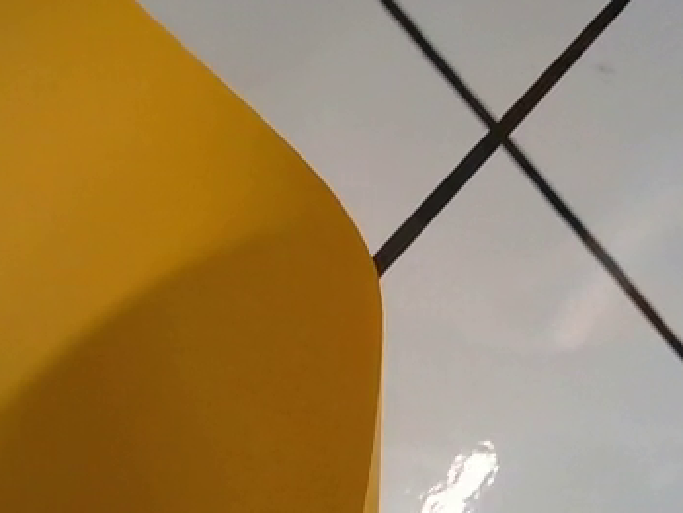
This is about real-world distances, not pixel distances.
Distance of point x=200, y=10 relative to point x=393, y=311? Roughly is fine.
My estimate is 7 centimeters.
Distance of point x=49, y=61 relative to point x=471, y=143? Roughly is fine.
My estimate is 9 centimeters.
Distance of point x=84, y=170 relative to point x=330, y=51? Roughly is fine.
My estimate is 6 centimeters.
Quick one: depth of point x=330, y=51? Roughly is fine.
16 centimeters or so.
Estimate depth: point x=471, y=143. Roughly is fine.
The depth is 17 centimeters.
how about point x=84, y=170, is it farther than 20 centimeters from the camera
Nope
